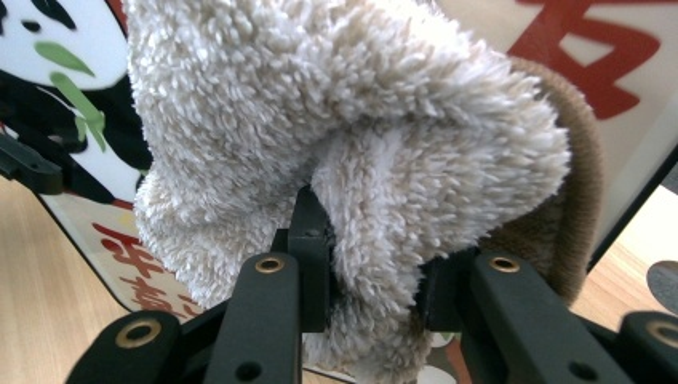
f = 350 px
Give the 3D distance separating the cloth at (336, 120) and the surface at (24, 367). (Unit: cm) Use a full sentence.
The straight-line distance between the cloth at (336, 120) and the surface at (24, 367) is 39.3 cm.

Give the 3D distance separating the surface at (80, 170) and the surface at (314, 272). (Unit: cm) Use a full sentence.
The straight-line distance between the surface at (80, 170) and the surface at (314, 272) is 17.9 cm.

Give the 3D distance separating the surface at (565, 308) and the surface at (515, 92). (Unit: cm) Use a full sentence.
The straight-line distance between the surface at (565, 308) and the surface at (515, 92) is 3.9 cm.

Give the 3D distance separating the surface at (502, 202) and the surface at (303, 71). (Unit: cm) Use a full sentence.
The straight-line distance between the surface at (502, 202) and the surface at (303, 71) is 4.7 cm.

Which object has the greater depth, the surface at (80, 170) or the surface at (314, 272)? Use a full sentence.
Comparing the surface at (80, 170) with the surface at (314, 272), the object at greater depth is the surface at (80, 170).

